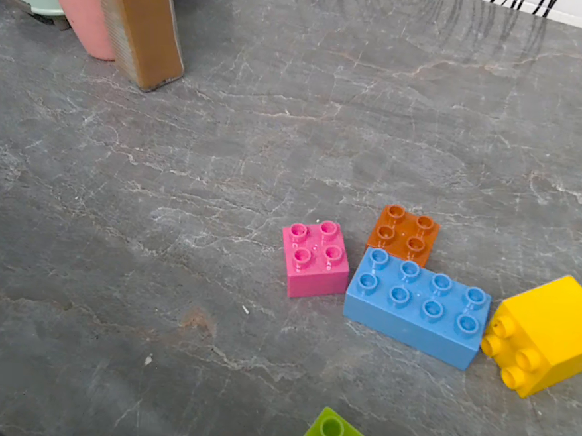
[request] In a list sorted by increasing x-coordinate, would an object exactly at the image centre come before or after the long blue brick @ (433, 313)?
[reply] before
[request] Turned a quarter turn clockwise, would the long blue brick @ (433, 313) sit above the yellow brick @ (548, 332) in the picture?
[reply] yes
[request] Which way should the camera pan to push the yellow brick @ (548, 332) further from the centre of the view, left or right?
[reply] left
